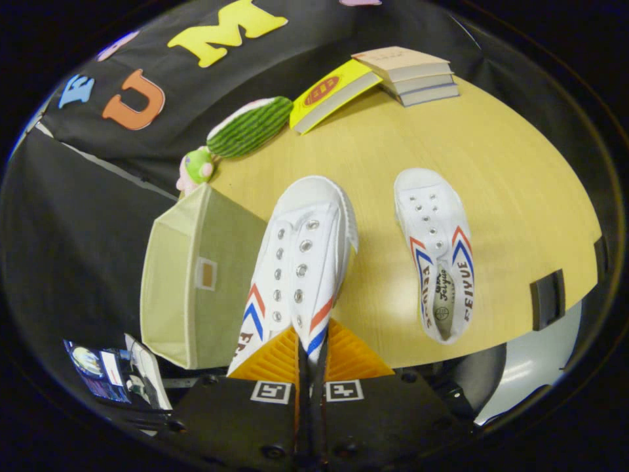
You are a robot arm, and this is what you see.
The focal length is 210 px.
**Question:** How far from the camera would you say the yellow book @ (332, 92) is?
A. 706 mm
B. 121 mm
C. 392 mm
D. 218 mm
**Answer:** C.

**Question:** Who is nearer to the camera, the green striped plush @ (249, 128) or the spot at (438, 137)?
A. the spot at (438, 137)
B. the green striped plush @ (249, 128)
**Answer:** A.

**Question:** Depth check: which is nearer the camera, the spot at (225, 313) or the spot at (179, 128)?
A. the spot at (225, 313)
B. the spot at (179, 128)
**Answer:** A.

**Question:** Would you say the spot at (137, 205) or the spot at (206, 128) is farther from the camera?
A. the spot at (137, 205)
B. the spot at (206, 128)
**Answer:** A.

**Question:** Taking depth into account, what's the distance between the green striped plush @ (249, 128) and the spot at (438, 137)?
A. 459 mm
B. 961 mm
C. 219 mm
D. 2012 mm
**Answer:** A.

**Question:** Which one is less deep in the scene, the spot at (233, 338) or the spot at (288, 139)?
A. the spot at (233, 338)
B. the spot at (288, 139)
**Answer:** A.

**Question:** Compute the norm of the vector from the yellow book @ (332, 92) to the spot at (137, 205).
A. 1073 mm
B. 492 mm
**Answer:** A.

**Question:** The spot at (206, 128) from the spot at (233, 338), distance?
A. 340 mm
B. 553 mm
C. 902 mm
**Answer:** C.

